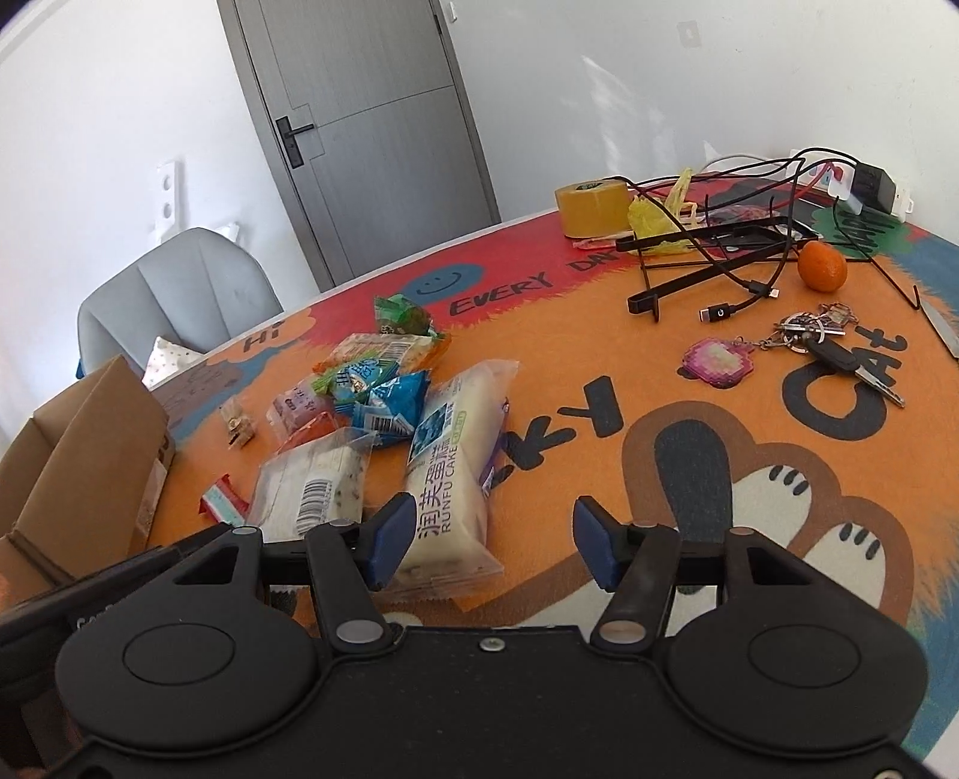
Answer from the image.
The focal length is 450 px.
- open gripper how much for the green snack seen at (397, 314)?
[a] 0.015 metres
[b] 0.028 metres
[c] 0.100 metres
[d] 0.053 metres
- b
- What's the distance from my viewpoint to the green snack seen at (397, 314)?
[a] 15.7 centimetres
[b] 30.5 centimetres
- b
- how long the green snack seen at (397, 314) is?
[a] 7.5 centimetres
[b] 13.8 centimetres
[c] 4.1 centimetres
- c
